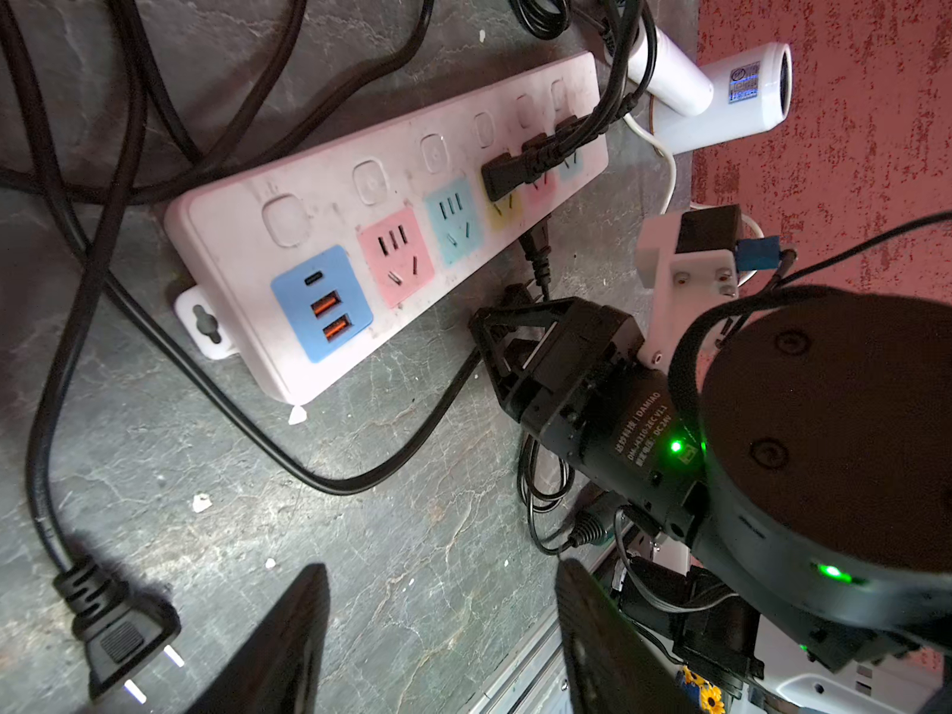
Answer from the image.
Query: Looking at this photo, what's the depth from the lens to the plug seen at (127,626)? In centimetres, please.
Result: about 13.3 cm
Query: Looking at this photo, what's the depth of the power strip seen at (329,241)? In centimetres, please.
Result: about 15.8 cm
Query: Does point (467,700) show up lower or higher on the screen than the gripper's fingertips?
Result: lower
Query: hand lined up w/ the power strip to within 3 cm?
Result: no
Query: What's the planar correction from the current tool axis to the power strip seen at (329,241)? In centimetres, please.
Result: left: 4.4 cm / up: 5.4 cm
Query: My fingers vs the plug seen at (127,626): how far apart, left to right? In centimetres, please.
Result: left: 10.5 cm
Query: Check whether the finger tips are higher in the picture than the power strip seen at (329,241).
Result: no
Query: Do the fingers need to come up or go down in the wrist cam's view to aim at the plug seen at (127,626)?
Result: down
